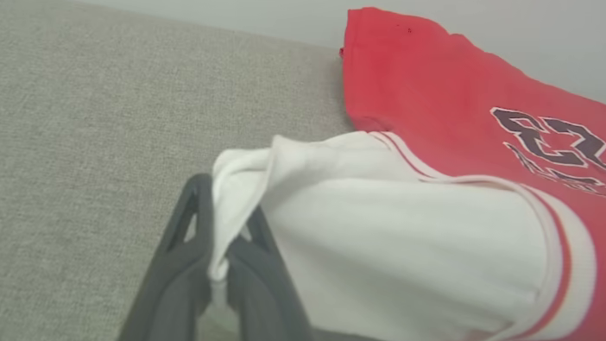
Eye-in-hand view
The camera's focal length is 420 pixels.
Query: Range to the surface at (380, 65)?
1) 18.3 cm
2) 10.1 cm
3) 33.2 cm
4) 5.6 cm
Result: 3) 33.2 cm
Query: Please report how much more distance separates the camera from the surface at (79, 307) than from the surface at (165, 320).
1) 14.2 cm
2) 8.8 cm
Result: 2) 8.8 cm
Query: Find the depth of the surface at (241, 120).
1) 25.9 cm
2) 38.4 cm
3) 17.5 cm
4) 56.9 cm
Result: 1) 25.9 cm
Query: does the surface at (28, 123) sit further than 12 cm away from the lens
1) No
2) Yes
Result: 2) Yes
